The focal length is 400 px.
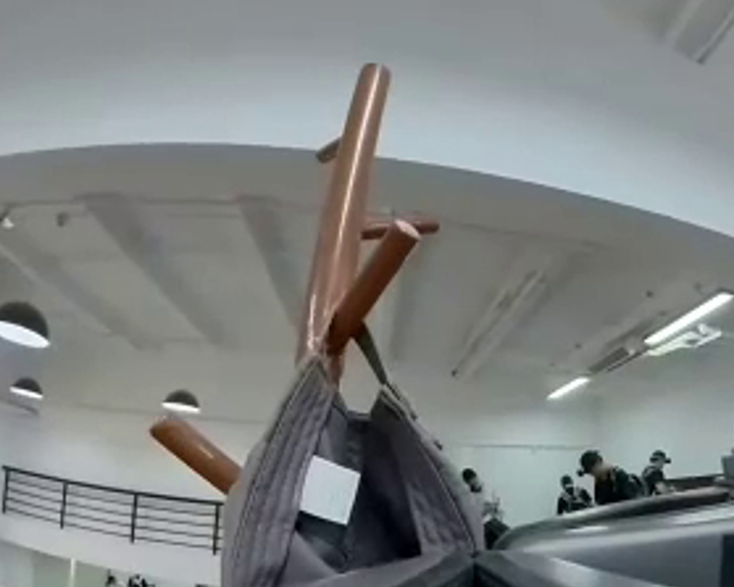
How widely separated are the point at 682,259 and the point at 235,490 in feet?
5.274

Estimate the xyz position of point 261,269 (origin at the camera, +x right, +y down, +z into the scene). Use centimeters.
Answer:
(-107.3, -24.9, 420.6)

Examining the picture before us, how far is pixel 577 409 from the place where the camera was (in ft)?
17.164

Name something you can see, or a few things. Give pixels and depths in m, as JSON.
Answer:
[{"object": "wooden coat stand", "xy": [338, 211], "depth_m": 0.310}]

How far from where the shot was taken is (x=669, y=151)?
120.3 centimetres

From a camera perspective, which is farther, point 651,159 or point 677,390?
point 677,390

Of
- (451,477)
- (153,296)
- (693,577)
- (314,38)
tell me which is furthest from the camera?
(153,296)

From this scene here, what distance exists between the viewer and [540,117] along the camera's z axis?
121.3 centimetres

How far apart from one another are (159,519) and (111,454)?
1.244 m

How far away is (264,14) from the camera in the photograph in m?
1.443

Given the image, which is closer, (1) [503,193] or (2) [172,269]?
(1) [503,193]

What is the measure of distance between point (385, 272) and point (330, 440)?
0.328 ft

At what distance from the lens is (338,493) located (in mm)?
204

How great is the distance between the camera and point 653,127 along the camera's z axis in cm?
126.5

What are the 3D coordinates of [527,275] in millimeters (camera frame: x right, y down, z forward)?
(1513, -208, 3611)

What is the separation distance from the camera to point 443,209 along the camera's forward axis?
123.2 centimetres

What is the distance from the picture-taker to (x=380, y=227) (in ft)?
1.097

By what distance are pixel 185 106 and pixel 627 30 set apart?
2.030 metres
